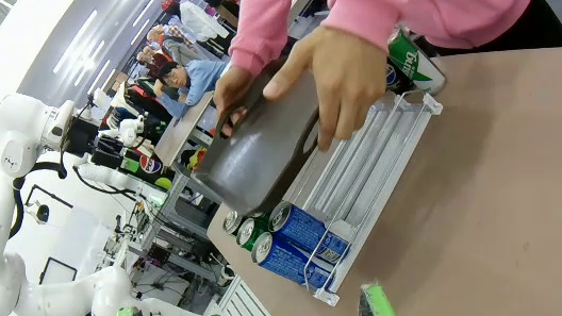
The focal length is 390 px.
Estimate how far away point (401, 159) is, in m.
0.62
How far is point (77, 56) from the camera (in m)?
4.27
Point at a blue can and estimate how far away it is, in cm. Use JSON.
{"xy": [295, 225], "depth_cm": 56.3}
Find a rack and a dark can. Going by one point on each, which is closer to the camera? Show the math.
Rack: at (349, 184), depth: about 71.1 cm
Dark can: at (248, 240), depth: about 62.6 cm
Compare the depths: 62.6 < 71.1
Closer to the camera: dark can
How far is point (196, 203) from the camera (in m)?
3.29
